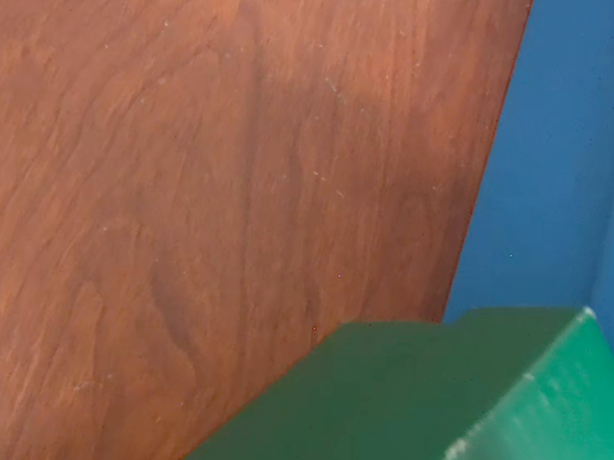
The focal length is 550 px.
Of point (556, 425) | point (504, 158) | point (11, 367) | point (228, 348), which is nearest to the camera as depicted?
point (556, 425)

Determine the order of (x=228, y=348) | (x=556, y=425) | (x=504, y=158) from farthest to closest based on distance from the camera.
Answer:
(x=504, y=158) > (x=228, y=348) > (x=556, y=425)

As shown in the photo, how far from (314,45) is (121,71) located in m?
0.080

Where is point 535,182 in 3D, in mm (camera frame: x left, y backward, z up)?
(-89, -221, 17)

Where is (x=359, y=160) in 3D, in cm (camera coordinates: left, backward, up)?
(-2.2, -23.9, 2.7)

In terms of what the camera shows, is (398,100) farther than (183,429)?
Yes

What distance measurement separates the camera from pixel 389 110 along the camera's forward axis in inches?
9.73

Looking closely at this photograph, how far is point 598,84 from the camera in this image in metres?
0.210

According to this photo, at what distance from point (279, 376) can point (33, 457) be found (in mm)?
89

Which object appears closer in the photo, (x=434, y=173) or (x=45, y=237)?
(x=45, y=237)

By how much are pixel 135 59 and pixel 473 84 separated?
154 millimetres

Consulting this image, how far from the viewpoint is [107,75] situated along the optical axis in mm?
202

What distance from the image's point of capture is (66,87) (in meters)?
0.196

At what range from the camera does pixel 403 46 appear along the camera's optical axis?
0.253m

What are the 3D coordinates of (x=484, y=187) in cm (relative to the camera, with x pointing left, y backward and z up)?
(-8.0, -25.3, 1.7)

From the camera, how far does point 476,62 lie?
268 mm

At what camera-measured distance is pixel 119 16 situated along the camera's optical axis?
0.205 meters

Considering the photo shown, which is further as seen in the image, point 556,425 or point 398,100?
point 398,100

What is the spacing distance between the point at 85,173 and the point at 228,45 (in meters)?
0.073

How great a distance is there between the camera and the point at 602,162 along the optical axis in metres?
0.191

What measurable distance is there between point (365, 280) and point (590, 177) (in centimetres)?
9.2

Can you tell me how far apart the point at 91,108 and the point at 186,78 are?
37mm

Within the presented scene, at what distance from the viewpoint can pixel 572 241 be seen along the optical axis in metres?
0.189
